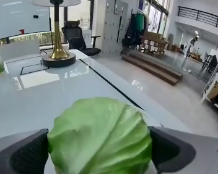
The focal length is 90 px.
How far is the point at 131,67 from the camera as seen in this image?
2.52 m

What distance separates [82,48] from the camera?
200.2 cm

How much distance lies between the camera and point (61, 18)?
212.7cm

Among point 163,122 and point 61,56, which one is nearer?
point 163,122

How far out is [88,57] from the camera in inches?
15.15

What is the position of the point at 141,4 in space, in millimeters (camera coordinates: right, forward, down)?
(1430, 3006, -3328)

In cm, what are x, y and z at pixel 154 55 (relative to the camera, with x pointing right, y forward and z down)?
(161.2, 313.2, -109.3)

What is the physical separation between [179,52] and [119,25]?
4718mm

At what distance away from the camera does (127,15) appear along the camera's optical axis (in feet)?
8.42

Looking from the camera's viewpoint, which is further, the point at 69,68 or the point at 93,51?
the point at 93,51

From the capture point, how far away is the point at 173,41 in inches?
198.08

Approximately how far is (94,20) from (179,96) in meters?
3.19

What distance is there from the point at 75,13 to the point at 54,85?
3.18m

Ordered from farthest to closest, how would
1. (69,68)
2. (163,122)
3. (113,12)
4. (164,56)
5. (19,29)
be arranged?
(164,56), (113,12), (19,29), (69,68), (163,122)

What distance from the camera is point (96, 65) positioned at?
0.32 meters

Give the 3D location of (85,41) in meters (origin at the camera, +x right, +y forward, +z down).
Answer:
(-0.610, 2.262, -1.229)

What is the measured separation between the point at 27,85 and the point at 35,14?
229.0 centimetres

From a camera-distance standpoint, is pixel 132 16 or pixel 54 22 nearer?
pixel 54 22

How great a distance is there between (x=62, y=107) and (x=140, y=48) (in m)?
3.84

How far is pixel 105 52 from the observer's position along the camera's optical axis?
9.561ft

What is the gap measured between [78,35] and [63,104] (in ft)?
7.23

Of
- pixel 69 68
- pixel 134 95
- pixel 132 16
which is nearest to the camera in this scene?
pixel 134 95

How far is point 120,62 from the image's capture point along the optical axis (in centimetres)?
277.3
